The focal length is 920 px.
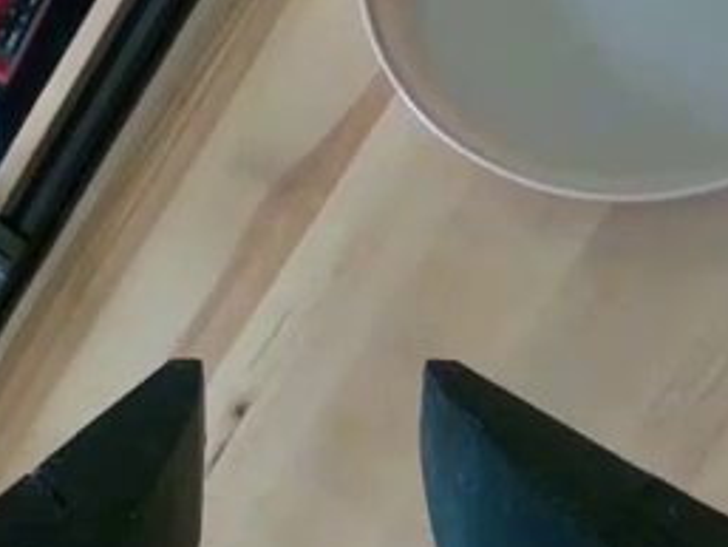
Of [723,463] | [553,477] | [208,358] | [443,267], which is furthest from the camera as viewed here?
[208,358]

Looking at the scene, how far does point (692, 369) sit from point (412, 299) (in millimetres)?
96

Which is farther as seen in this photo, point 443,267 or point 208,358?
point 208,358

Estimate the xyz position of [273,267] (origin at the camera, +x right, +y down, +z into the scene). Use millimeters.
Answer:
(-37, -2, 362)

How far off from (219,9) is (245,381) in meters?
0.15

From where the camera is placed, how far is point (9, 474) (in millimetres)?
391

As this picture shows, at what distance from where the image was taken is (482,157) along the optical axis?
1.050 feet

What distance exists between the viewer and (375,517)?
345 mm

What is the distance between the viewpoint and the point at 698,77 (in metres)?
0.32

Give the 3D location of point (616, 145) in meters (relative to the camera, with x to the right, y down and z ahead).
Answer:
(0.085, -0.044, 0.325)

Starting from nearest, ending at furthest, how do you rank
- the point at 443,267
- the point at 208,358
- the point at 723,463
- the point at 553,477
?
the point at 553,477
the point at 723,463
the point at 443,267
the point at 208,358

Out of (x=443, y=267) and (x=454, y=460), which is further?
(x=443, y=267)

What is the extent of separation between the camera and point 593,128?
32.8 cm

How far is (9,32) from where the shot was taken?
953 mm

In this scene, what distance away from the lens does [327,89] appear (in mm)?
360

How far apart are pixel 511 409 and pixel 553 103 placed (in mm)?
255

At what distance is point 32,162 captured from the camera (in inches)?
14.78

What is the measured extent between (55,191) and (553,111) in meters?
0.20

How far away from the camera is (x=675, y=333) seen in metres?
0.32

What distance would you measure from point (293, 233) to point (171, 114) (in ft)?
0.25

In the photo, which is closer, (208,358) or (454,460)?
(454,460)

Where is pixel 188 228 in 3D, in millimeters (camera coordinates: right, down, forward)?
(-73, -19, 373)

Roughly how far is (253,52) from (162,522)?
12.44 inches
